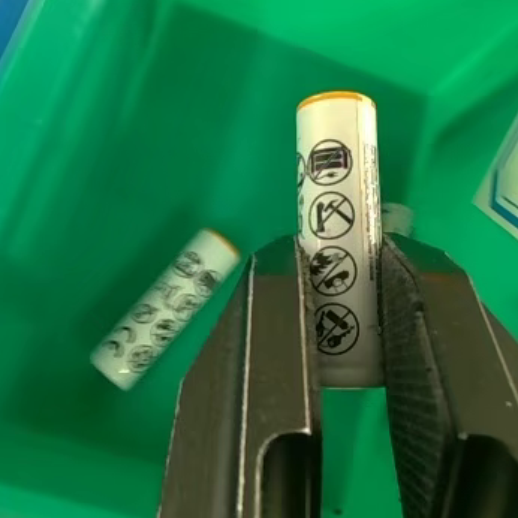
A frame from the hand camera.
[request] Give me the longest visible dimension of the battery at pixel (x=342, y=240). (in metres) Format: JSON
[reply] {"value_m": 0.048}
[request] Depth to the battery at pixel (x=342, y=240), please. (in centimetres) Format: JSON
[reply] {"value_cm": 9.2}
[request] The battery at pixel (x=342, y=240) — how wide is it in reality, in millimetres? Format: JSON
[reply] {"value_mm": 13}
